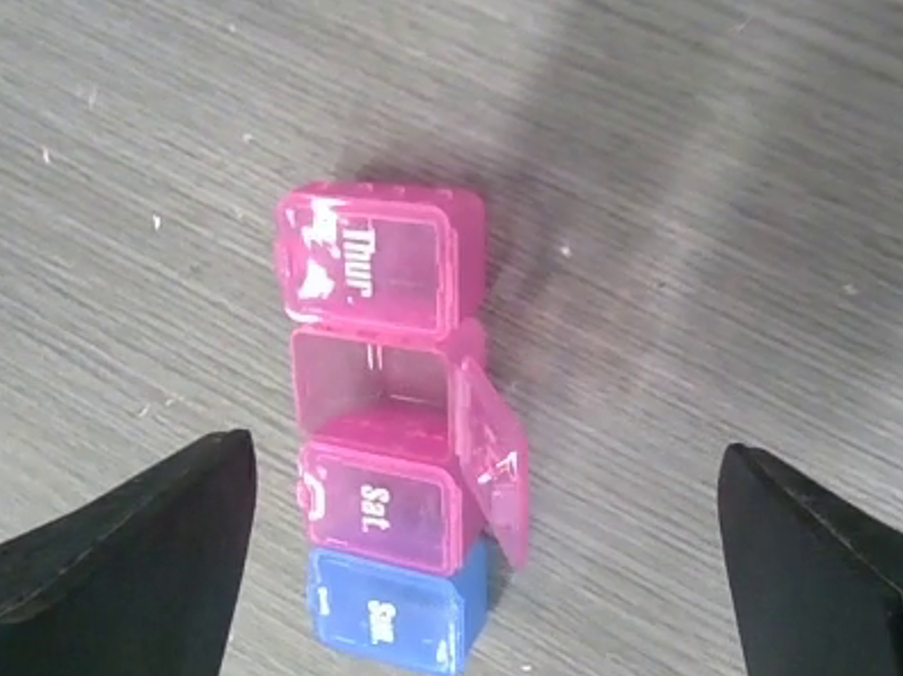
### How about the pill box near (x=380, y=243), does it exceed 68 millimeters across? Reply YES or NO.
NO

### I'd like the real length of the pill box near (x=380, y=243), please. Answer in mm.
I'd guess 43 millimeters.

